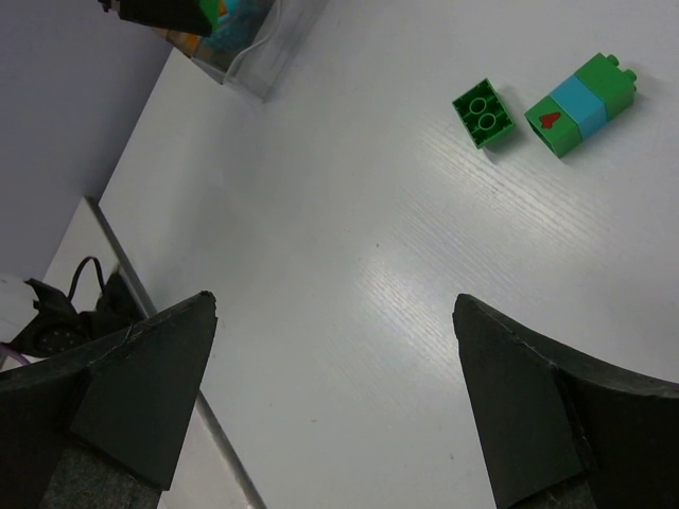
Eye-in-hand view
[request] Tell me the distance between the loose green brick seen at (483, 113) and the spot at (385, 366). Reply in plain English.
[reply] As the crow flies, the loose green brick seen at (483, 113) to the spot at (385, 366) is 222 mm.
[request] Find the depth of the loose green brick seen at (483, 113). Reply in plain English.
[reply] The distance from the camera to the loose green brick seen at (483, 113) is 320 mm.
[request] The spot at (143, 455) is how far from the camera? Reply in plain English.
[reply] Relative to the camera, the spot at (143, 455) sits at a depth of 99 mm.
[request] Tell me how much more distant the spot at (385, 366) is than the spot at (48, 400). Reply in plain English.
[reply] Measured from the camera, the spot at (385, 366) sits behind the spot at (48, 400) by 294 mm.
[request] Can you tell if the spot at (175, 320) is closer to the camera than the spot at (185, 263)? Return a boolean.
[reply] True
